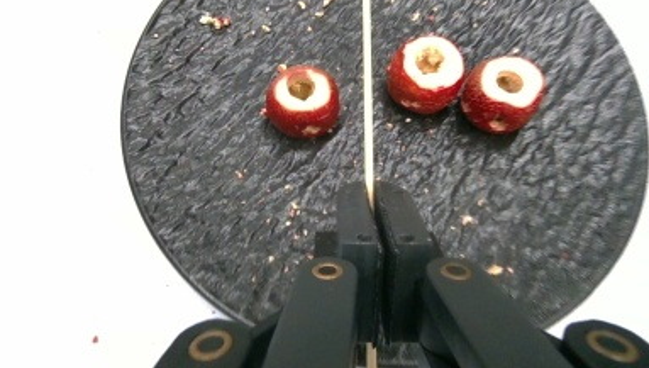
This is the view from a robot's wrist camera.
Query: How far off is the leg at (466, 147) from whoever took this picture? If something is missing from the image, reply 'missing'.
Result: missing
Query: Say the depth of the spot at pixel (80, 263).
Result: It's about 14.6 centimeters away.
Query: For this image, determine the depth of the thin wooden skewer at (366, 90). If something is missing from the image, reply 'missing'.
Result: Somewhere near 16.2 centimeters.
